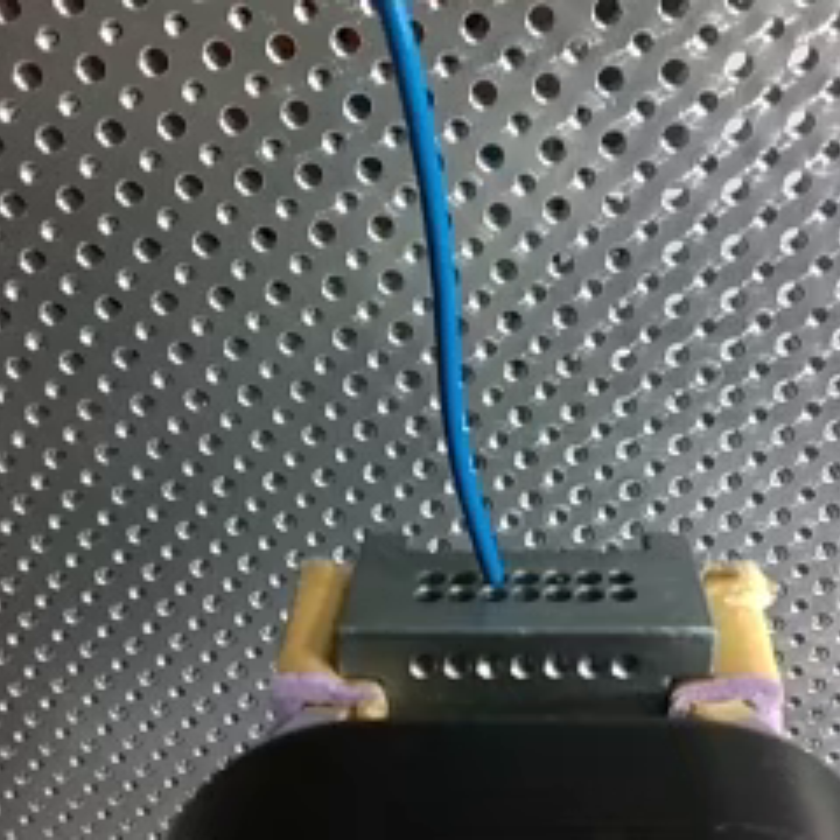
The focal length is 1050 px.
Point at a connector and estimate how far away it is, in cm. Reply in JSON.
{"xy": [523, 621], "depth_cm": 11.0}
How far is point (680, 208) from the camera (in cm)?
35.5
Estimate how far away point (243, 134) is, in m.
0.339
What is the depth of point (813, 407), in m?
0.403
